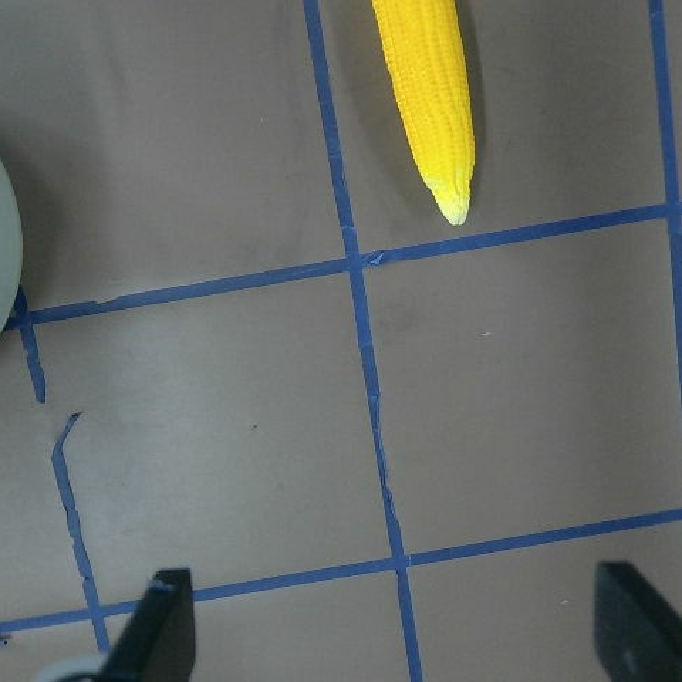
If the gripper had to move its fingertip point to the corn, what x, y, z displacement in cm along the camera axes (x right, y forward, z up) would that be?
(3.7, 25.2, 25.4)

